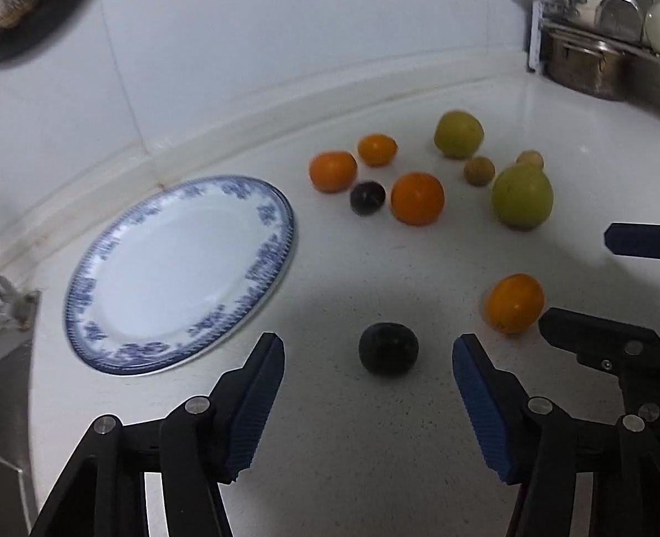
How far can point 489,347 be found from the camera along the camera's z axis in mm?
173

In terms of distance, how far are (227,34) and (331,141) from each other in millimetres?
178

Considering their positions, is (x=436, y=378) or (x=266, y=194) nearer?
(x=436, y=378)

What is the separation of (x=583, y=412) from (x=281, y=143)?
15.48 inches

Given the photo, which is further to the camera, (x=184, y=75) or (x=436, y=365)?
(x=184, y=75)

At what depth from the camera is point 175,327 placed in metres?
0.215

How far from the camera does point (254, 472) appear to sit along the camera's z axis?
14.8 cm

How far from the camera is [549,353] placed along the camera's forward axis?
161mm

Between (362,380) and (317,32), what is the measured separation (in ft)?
1.275

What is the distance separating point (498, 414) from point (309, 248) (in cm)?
19.7

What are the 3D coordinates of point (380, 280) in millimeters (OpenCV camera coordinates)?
(33, 8, 221)

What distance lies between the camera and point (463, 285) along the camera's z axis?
0.677 feet

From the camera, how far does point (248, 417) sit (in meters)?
0.078

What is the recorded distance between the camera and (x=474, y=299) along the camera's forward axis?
0.649 ft

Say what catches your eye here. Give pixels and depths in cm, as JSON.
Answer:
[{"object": "large orange", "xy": [416, 197], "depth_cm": 23.0}, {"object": "rack", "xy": [620, 48], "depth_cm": 32.4}, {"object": "big green fruit", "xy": [523, 196], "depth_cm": 20.4}, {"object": "white countertop", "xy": [372, 485], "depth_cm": 13.6}, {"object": "blue-rimmed plate", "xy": [178, 269], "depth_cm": 25.4}, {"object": "dark plum", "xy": [388, 349], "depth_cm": 16.2}]

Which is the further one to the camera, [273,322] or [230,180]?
[230,180]

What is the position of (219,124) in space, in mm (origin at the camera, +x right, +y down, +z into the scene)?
(-133, -165, 358)

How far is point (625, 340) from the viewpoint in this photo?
0.252ft
